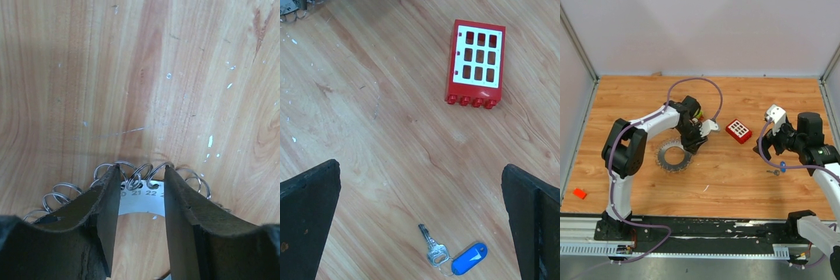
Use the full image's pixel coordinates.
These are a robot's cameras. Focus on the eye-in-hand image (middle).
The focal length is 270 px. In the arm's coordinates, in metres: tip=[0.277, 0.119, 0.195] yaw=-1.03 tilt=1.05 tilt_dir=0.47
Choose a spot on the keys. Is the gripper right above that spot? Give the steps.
Keys: at (439, 252)
Where the gripper would land: (410, 176)
Offset right in the picture ≈ 0.035 m
Offset up in the picture ≈ -0.089 m
Picture right, in the arm's axes = (cos(yaw), sin(yaw)) = (cos(-1.03), sin(-1.03)) = (0.515, -0.857)
Picture up, in the arm's axes = (-sin(yaw), cos(yaw)) = (0.857, 0.515)
Move = offset right × picture right + offset up × picture up = 0.035 × (0.515, -0.857) + (-0.089) × (0.857, 0.515) = (-0.058, -0.076) m
New position = tip + move = (0.277, 0.119) + (-0.058, -0.076) = (0.219, 0.043) m
Distance to move = √((-0.058)² + (-0.076)²) = 0.096 m
Lined up (within 0.02 m)? 0.096 ≥ 0.02, so no
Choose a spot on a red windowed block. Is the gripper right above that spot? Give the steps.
Red windowed block: at (475, 62)
Where the gripper would land: (410, 176)
Offset right in the picture ≈ 0.075 m
Offset up in the picture ≈ 0.132 m
Picture right, in the arm's axes = (cos(yaw), sin(yaw)) = (cos(-1.03), sin(-1.03)) = (0.515, -0.857)
Picture up, in the arm's axes = (-sin(yaw), cos(yaw)) = (0.857, 0.515)
Move = offset right × picture right + offset up × picture up = 0.075 × (0.515, -0.857) + 0.132 × (0.857, 0.515) = (0.152, 0.004) m
New position = tip + move = (0.277, 0.119) + (0.152, 0.004) = (0.429, 0.123) m
Distance to move = √(0.152² + 0.004²) = 0.152 m
Lined up (within 0.02 m)? 0.152 ≥ 0.02, so no
